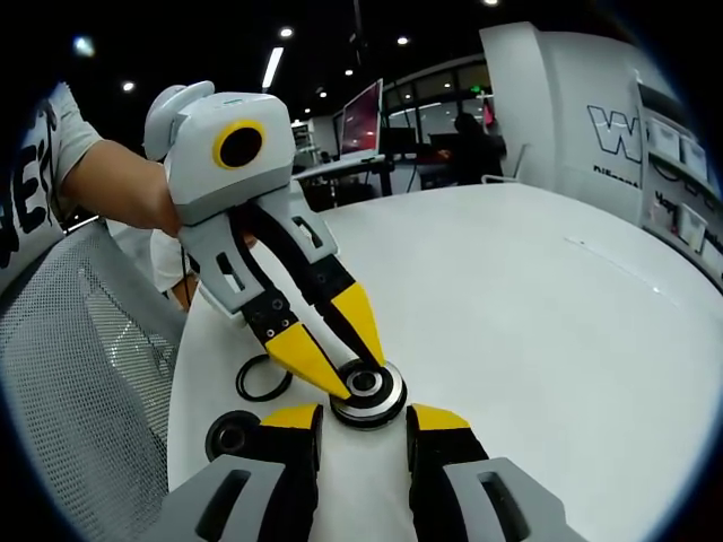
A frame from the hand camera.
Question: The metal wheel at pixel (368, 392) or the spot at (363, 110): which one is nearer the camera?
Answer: metal wheel at pixel (368, 392)

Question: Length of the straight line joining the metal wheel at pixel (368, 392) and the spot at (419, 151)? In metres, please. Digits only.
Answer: 2.549

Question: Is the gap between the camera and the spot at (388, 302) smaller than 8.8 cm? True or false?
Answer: false

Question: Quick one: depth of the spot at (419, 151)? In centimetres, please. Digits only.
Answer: 214.0

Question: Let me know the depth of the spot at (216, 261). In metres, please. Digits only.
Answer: 0.105

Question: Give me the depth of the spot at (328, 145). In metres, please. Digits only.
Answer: 4.148

